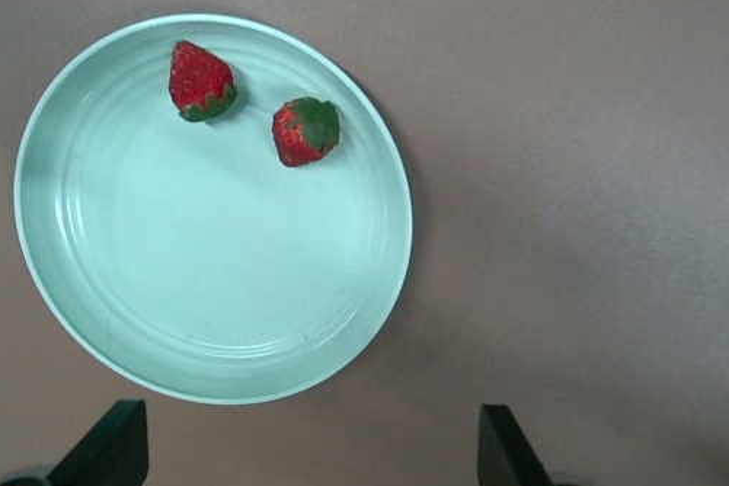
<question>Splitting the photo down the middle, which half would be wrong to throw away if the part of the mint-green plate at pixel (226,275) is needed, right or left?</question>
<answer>left</answer>
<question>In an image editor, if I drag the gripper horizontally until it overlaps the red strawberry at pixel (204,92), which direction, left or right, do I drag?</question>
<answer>left</answer>
